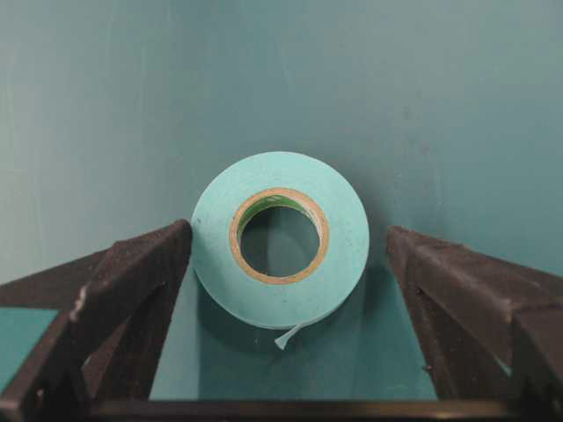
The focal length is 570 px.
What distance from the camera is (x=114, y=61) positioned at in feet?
0.656

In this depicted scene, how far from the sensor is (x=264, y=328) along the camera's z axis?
174 millimetres

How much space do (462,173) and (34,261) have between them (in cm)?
14.0

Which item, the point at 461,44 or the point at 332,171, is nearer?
the point at 332,171

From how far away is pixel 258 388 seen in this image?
0.169m

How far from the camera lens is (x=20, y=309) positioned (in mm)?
88

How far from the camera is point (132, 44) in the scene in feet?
0.663

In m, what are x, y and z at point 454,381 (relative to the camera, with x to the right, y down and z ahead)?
(0.037, 0.034, 0.121)

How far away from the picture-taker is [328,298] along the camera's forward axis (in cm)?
16.7

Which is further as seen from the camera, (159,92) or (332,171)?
(159,92)

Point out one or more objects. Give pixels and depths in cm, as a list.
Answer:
- tape [280, 238]: 18.2 cm

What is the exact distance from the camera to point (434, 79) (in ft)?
0.648

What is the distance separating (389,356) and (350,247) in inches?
1.37

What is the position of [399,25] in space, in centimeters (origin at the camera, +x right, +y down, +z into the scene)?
(4.4, -6.9, 20.4)

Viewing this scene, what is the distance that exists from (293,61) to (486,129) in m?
0.070

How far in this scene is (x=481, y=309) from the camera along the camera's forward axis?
105 mm
